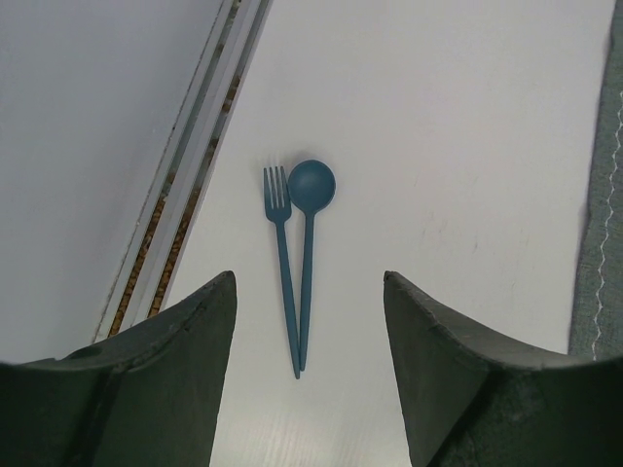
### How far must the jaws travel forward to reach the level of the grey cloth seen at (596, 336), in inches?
2.3 inches

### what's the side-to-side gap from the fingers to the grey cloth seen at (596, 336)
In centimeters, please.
Right by 25.1 centimeters

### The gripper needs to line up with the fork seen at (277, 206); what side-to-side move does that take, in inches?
Left by 1.1 inches

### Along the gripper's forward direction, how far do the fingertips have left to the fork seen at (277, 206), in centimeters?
15.1 centimeters

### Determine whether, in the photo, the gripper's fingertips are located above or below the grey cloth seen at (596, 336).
Above

